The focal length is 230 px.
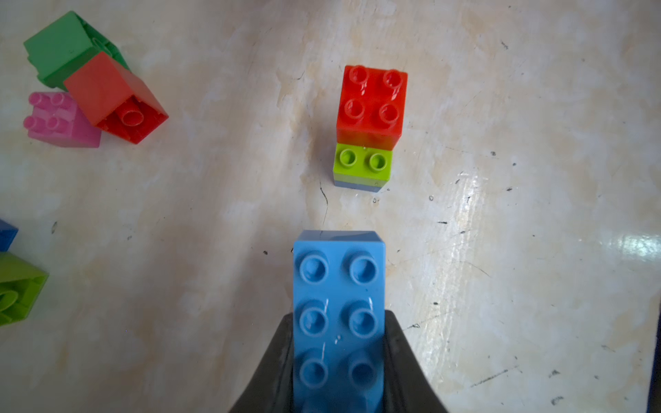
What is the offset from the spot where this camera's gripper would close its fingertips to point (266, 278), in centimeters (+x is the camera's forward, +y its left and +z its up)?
(6.4, 4.6, -0.2)

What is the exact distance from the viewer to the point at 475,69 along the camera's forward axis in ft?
0.57

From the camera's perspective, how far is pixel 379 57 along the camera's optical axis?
0.587 feet

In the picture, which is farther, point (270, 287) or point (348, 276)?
point (270, 287)

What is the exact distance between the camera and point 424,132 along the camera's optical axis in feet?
0.56

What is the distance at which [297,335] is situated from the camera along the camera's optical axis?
0.247 ft

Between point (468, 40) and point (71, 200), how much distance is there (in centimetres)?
32.0

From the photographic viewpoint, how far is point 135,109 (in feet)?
0.52

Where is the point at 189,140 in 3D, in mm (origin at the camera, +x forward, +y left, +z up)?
(174, 108, 40)

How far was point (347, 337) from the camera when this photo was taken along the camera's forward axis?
0.07 m

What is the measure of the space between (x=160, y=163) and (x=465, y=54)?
24.4cm

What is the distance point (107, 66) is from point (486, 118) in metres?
0.26

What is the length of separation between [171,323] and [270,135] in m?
0.14

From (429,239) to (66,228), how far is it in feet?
0.86

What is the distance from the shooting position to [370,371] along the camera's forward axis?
6.8cm

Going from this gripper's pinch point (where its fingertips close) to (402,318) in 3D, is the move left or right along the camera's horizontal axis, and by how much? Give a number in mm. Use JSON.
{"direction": "right", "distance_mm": 46}

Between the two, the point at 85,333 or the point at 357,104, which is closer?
the point at 357,104

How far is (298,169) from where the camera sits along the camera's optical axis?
0.554 feet

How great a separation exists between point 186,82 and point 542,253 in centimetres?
28.4

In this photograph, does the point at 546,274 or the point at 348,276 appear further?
the point at 546,274

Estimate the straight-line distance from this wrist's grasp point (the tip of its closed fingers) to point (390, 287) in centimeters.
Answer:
7.2

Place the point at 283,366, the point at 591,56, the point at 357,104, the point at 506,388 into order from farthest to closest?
the point at 591,56 → the point at 506,388 → the point at 357,104 → the point at 283,366

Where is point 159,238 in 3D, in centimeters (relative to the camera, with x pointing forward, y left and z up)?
(16.5, 12.4, -2.7)

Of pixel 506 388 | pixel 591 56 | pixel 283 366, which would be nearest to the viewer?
pixel 283 366

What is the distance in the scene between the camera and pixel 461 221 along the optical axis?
0.526 ft

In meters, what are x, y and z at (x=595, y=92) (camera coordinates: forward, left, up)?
(0.169, -0.193, 0.072)

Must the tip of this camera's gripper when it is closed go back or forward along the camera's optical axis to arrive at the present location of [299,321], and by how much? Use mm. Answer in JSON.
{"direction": "back", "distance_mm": 19}
